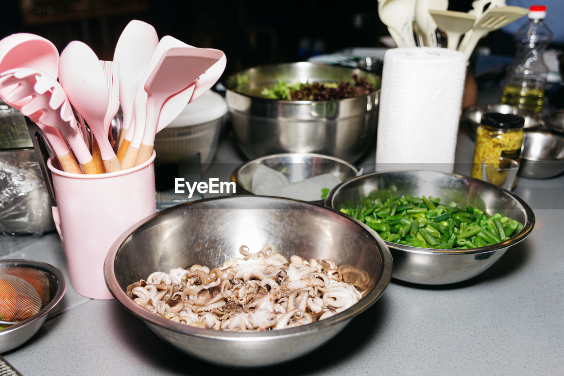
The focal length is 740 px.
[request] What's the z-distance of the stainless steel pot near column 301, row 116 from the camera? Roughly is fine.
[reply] Measured from the camera, the stainless steel pot near column 301, row 116 is 109 centimeters away.
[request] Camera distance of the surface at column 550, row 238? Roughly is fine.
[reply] The z-distance from the camera to the surface at column 550, row 238 is 100 centimeters.
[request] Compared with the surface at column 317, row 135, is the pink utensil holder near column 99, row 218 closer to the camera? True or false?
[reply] True
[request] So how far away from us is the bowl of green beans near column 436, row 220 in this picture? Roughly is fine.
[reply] The bowl of green beans near column 436, row 220 is at a depth of 92 centimeters.
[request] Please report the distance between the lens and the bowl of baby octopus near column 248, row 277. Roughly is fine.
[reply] In this image, the depth of the bowl of baby octopus near column 248, row 277 is roughly 84 centimeters.
